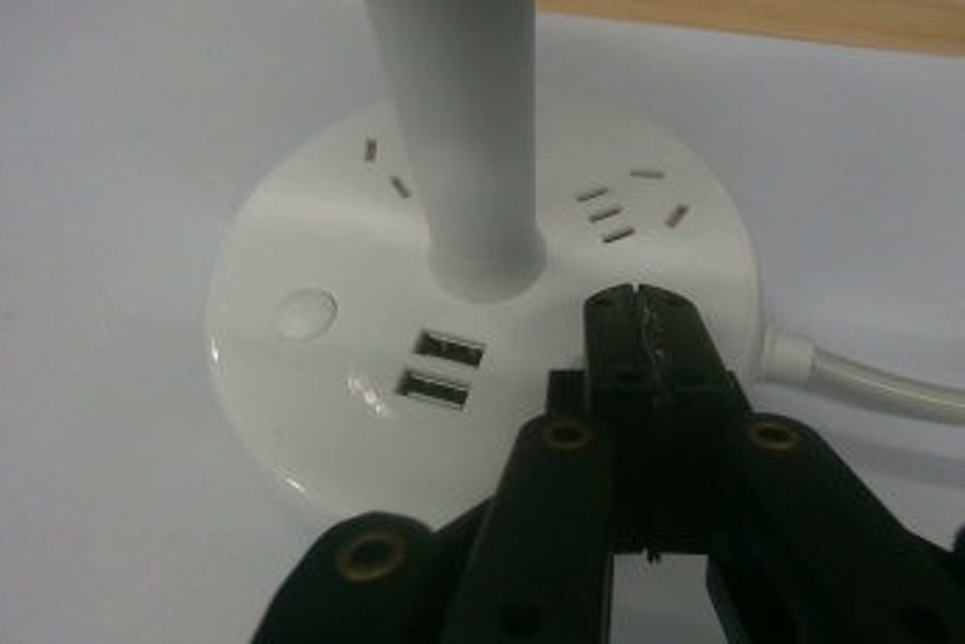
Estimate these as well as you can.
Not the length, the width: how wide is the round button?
12 mm.
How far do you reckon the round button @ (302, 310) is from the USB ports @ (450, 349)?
32 mm.
